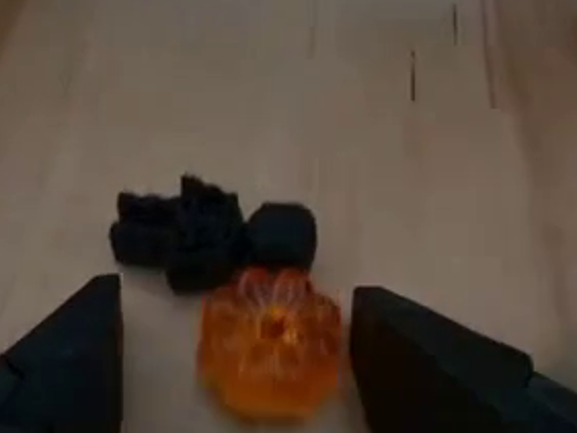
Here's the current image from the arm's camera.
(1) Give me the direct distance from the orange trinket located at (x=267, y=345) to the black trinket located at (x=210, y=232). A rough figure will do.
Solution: That's roughly 22 mm.
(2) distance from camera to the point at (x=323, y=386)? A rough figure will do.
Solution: Around 103 mm.
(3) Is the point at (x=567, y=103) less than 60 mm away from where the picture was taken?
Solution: no
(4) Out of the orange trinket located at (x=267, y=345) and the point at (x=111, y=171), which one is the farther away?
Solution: The more distant is the point at (x=111, y=171).
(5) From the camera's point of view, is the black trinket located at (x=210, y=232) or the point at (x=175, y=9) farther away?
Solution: I'd go with the point at (x=175, y=9).
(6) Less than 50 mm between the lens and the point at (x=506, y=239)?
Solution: no
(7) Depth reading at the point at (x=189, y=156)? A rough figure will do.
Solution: About 126 mm.
